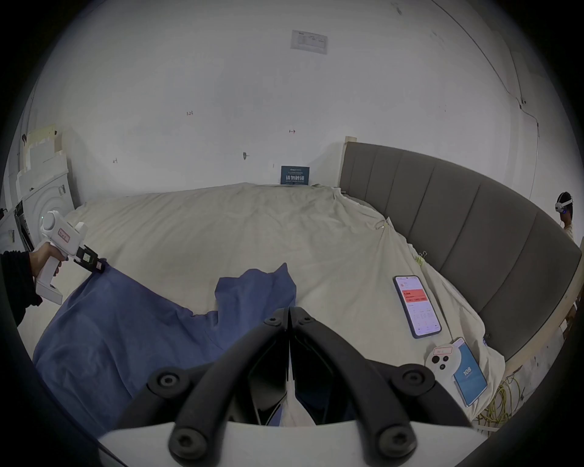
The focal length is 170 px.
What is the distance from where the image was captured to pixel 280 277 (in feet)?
1.15

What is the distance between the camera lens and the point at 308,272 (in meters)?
0.37

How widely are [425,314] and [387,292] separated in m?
0.10

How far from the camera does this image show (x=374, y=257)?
41.8cm

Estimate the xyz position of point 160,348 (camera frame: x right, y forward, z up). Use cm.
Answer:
(-21.4, 18.5, -18.6)

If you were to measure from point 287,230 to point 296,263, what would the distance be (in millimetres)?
150

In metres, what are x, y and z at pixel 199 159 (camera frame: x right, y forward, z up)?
(-0.549, 0.870, 0.440)

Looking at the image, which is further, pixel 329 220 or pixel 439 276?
pixel 329 220

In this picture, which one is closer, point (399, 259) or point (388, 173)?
point (399, 259)

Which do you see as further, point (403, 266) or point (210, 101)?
point (210, 101)

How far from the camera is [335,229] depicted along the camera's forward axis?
0.54 metres

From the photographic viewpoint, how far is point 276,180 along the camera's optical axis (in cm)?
102.9

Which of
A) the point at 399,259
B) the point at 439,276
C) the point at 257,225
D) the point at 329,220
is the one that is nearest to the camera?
the point at 439,276

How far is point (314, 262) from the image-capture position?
0.40 meters

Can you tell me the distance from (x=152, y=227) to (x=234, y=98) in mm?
788

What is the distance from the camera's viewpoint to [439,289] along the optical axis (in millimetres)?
296

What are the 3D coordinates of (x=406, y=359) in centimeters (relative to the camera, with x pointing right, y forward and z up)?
(19.4, 20.0, -21.5)

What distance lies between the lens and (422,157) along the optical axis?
0.39 metres

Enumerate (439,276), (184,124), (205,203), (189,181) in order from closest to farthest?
1. (439,276)
2. (205,203)
3. (184,124)
4. (189,181)

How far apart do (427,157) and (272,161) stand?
2.667 ft

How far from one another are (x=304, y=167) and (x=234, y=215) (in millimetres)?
617

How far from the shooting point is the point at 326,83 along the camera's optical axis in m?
0.76

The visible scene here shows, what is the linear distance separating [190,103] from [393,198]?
1.13 metres
